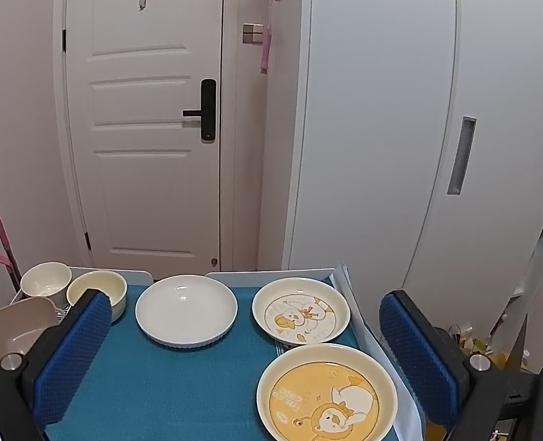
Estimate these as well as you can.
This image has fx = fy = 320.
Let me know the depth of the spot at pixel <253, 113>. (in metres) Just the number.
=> 1.38
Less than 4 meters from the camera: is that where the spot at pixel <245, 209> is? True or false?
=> True
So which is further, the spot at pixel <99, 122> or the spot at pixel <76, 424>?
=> spot at pixel <99, 122>
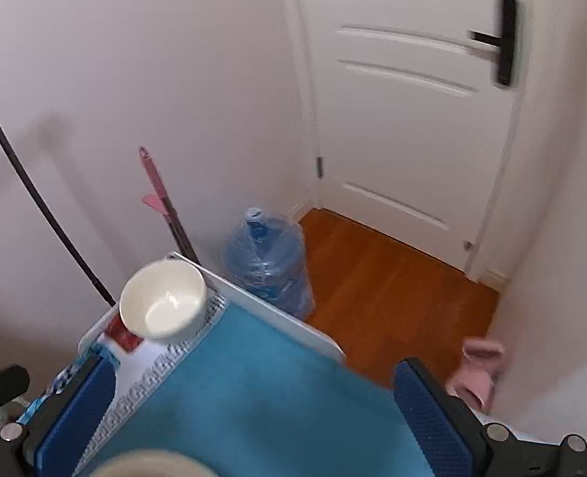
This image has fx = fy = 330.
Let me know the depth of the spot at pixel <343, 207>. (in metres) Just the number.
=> 1.67
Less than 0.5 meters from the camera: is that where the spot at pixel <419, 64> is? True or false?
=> False
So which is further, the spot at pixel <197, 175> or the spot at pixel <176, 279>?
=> spot at pixel <197, 175>
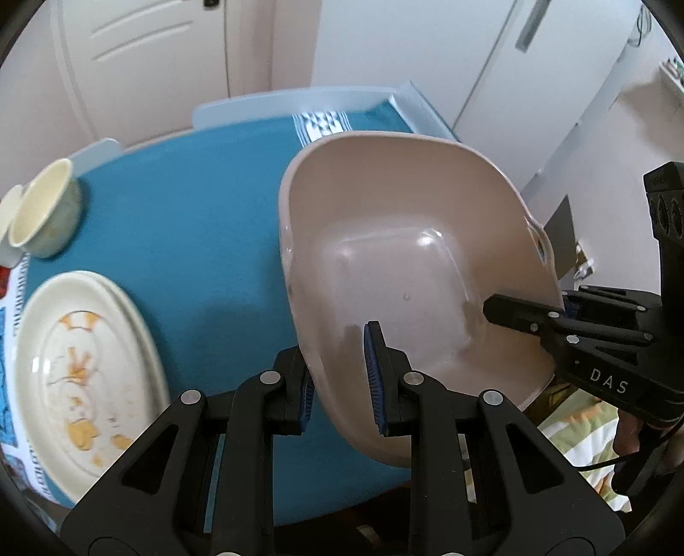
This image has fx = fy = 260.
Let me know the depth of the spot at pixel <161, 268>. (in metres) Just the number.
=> 0.18
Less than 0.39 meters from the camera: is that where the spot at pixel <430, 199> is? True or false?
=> True
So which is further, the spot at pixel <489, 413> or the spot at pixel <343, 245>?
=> spot at pixel <343, 245>
